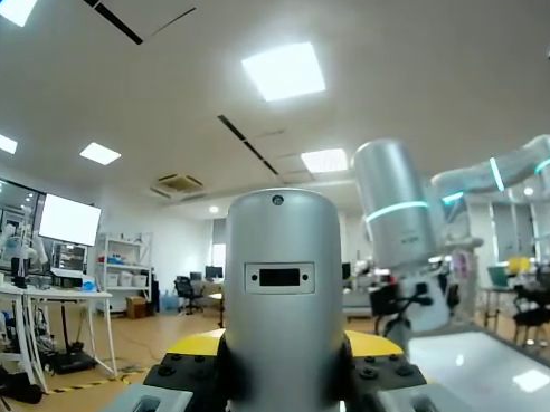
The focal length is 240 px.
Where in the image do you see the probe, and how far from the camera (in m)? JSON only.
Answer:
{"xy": [284, 325], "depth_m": 0.076}

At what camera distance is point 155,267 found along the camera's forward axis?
4706mm

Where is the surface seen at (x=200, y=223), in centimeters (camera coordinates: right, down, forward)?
(-200.4, 45.2, 616.2)

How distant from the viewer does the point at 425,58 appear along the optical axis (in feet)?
4.835

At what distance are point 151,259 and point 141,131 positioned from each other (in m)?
3.016

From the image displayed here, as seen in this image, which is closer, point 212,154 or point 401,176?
point 401,176

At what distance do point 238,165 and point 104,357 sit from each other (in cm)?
324.5

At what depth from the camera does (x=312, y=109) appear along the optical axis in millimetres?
2425

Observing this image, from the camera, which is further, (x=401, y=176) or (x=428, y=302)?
(x=401, y=176)

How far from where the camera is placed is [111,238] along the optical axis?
3.619m

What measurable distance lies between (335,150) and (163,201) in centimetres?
402.4

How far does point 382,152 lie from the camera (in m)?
0.315

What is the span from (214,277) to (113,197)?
124.85 inches

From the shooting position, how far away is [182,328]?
10.821ft

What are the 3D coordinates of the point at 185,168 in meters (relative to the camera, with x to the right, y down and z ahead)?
(-1.485, -0.650, 3.701)

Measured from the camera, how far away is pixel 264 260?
83mm

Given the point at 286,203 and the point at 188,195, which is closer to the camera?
the point at 286,203

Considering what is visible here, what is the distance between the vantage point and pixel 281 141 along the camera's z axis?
119.91 inches
